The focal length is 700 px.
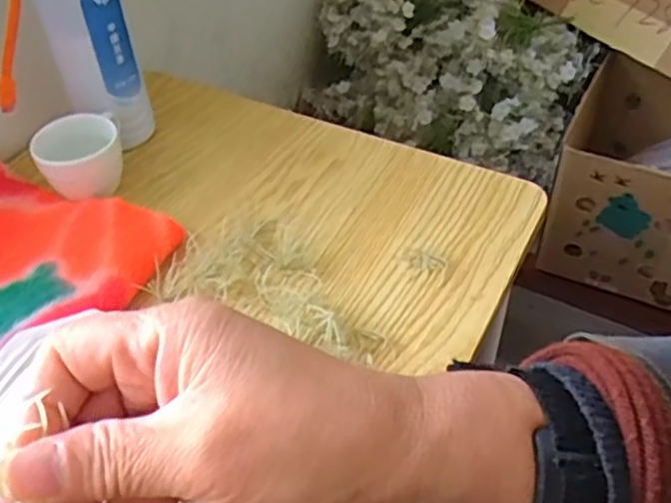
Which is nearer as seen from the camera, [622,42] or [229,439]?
[229,439]

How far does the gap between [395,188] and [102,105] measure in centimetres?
23.1

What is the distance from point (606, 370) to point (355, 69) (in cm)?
74.7

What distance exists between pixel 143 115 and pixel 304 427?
1.418 feet

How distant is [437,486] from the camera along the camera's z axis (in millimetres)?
213

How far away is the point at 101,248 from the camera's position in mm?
459

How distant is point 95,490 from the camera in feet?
0.652

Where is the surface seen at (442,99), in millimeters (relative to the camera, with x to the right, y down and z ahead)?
(130, -185, 855)

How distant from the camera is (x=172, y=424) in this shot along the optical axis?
200 millimetres

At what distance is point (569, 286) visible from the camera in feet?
2.555

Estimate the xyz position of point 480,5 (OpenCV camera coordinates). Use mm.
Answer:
(166, -281, 804)

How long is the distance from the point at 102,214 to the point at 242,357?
311 mm

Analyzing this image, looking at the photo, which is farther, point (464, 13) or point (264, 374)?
point (464, 13)

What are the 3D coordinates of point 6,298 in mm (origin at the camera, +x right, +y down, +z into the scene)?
(-204, 29, 437)

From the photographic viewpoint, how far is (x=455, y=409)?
22.0cm

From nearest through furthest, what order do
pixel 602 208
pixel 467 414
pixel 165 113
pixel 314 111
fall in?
pixel 467 414, pixel 165 113, pixel 602 208, pixel 314 111

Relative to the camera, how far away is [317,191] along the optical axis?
1.732ft

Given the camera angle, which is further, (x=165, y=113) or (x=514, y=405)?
(x=165, y=113)

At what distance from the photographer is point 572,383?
0.793ft

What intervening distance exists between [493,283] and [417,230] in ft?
0.230

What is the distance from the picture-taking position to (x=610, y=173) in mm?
655

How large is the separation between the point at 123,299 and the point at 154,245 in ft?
0.148

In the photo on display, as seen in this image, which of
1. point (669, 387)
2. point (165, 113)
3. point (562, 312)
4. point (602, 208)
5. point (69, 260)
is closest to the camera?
point (669, 387)
